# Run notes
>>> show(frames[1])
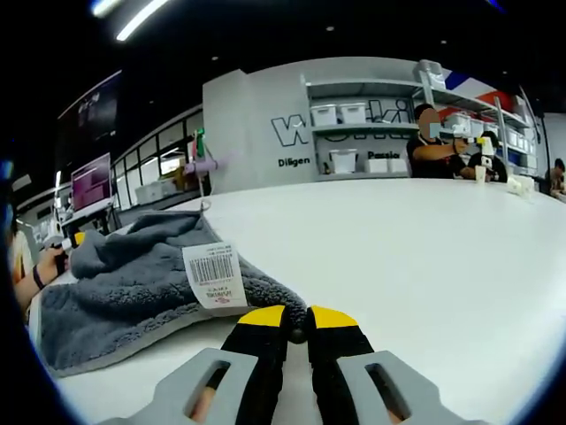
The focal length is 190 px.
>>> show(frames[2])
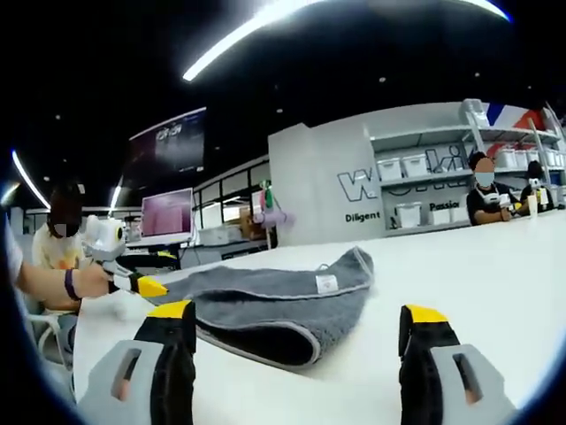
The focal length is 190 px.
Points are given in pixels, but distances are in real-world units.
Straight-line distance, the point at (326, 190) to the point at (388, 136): 1.30 meters.
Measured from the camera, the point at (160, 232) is 0.79 meters away.
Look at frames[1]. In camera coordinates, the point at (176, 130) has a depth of 3.30 meters.
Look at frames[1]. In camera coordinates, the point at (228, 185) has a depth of 2.74 meters.
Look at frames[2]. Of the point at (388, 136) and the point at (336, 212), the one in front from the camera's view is the point at (388, 136).
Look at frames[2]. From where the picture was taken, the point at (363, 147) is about 2.62 meters away.
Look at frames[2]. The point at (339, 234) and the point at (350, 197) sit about 0.58 meters from each other.
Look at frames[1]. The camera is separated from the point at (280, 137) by 2.56 meters.
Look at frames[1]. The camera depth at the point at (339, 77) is 2.10 meters.
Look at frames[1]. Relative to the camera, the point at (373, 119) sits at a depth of 2.21 meters.
